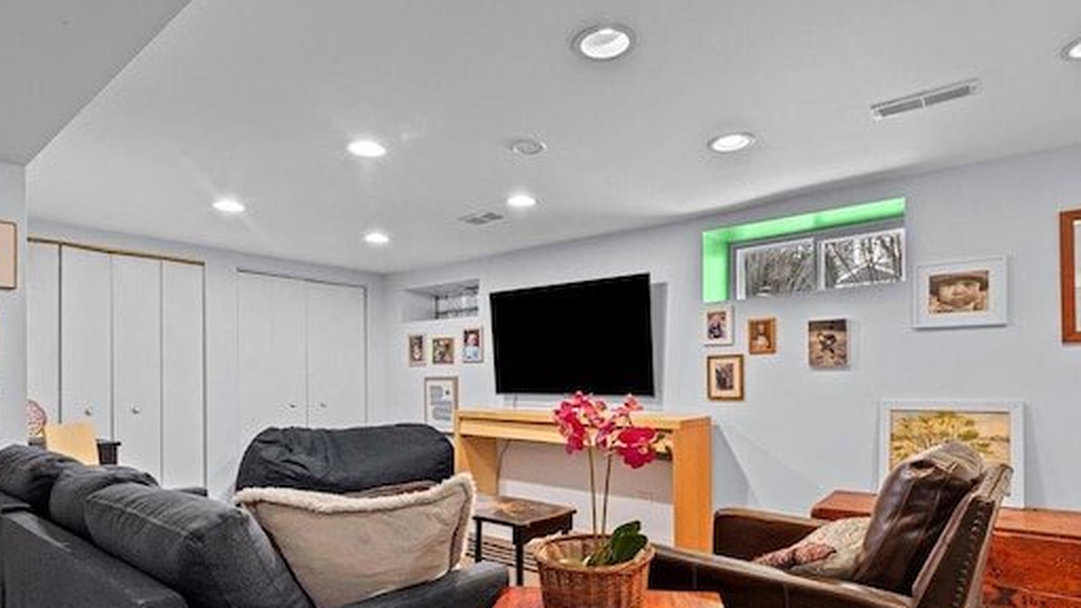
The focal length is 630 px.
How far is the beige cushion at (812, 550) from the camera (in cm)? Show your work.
Endpoints: (772, 567), (869, 518)
True size ≈ 31.3 cm
Apparent size = √((869 − 772)² + (567 − 518)²) = 109 px
Depth = focal length × true size / apparent size = 630 × 31.3 / 109 = 180.9 cm
